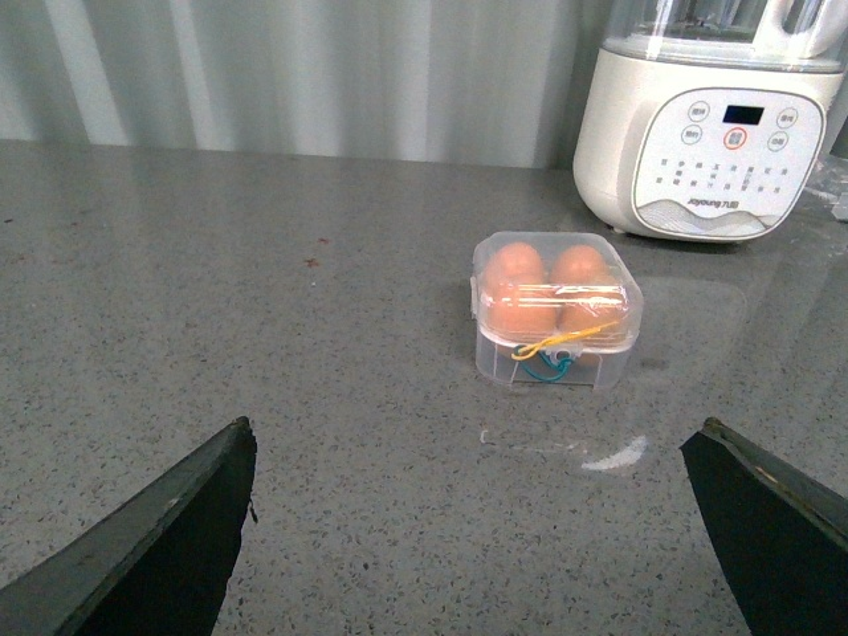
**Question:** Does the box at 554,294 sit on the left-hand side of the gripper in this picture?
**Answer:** nope

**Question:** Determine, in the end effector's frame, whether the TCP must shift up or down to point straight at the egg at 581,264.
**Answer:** down

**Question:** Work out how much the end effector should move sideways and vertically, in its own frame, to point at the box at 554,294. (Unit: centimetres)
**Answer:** right 6.8 and down 6.8

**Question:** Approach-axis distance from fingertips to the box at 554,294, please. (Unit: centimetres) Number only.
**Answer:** 19.7

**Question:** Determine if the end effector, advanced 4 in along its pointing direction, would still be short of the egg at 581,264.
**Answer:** yep

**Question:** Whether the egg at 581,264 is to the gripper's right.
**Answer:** yep

